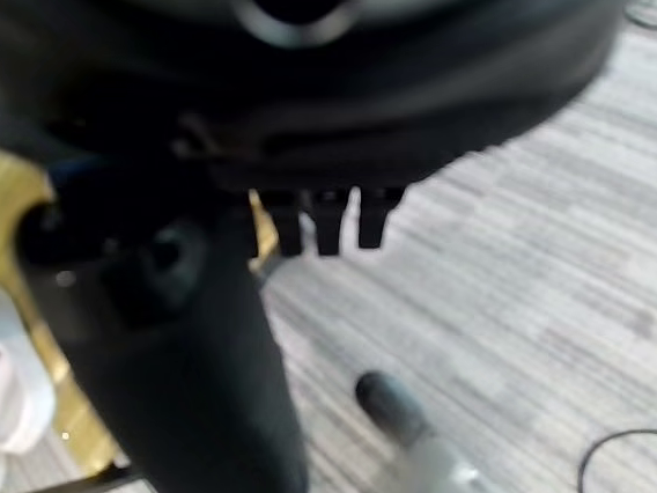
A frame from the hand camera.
[request] What distance separates point [445, 322] from the camera? I need it in millimetres. Answer in a sentence.
[reply] The camera sees point [445, 322] at a depth of 525 millimetres.
[request] Can you tell how much farther the camera is from point [7, 435] than from point [226, 259]? I need it in millimetres. Answer in a sentence.
[reply] The difference in camera distance, point [7, 435] minus point [226, 259], is 248 millimetres.
[request] Compute the depth difference, point [427, 185] minus point [366, 19]. I need it in millimetres. Answer in a sentence.
[reply] The front-to-back separation from point [366, 19] back to point [427, 185] is 557 millimetres.
[request] How much is the distance from point [226, 259] to point [366, 19]? I need it in millimetres. Answer in a sentence.
[reply] Measured point to point, point [226, 259] and point [366, 19] are 52 millimetres apart.
